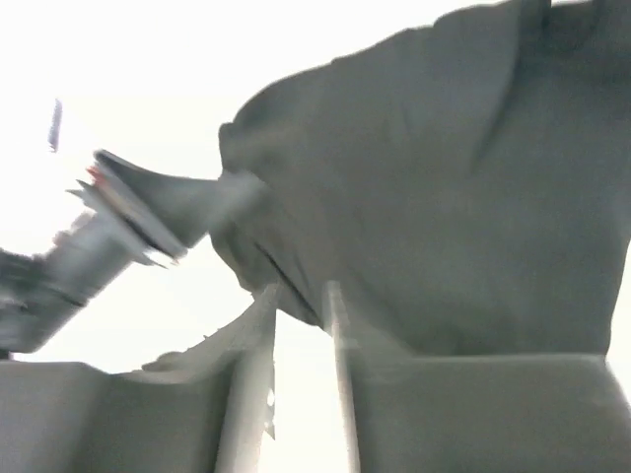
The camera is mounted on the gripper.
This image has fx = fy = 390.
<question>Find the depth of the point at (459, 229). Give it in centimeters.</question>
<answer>~24.1cm</answer>
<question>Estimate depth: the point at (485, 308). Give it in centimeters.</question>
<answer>~23.8cm</answer>
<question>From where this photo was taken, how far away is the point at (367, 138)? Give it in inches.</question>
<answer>~11.4in</answer>
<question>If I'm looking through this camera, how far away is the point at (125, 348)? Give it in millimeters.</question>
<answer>~773mm</answer>
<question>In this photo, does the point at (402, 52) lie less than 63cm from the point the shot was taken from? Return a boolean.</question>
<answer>True</answer>
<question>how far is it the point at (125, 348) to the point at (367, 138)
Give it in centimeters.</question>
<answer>~70.4cm</answer>
